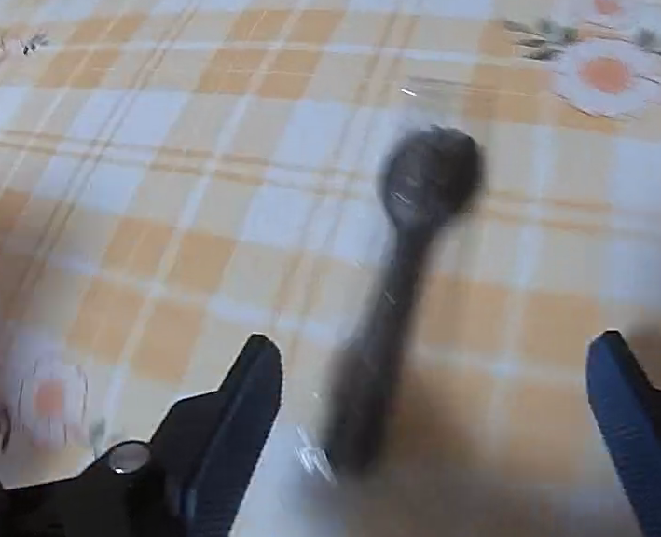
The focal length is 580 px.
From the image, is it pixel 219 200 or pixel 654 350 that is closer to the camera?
pixel 654 350

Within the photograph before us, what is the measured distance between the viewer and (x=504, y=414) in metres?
0.13

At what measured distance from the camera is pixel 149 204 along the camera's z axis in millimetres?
190

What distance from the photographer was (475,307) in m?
0.14

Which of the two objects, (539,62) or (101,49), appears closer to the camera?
(539,62)

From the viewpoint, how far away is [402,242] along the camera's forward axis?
6.18 inches

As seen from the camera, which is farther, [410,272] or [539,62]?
[539,62]

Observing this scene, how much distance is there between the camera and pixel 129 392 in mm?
160

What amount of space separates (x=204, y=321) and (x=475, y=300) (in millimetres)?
76

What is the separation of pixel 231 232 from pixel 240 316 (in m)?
0.03

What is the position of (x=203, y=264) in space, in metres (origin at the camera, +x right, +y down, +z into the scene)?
(-0.039, -0.001, 0.173)

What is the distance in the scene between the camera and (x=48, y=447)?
0.520ft

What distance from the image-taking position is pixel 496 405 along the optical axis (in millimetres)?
132

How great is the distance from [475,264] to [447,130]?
0.05 m

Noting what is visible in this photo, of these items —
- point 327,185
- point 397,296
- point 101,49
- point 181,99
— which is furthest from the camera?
point 101,49

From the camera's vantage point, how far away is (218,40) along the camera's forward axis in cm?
22.3

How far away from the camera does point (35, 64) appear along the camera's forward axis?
0.852 ft

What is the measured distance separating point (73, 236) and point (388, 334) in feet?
0.40

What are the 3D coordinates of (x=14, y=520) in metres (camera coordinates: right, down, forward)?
(-0.052, 0.041, 0.076)

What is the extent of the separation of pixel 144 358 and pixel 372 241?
0.07m

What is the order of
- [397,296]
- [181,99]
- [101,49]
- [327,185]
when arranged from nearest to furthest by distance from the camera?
[397,296]
[327,185]
[181,99]
[101,49]

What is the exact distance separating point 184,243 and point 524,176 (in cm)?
10.6

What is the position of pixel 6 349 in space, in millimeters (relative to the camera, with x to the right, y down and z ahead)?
(-116, 31, 180)
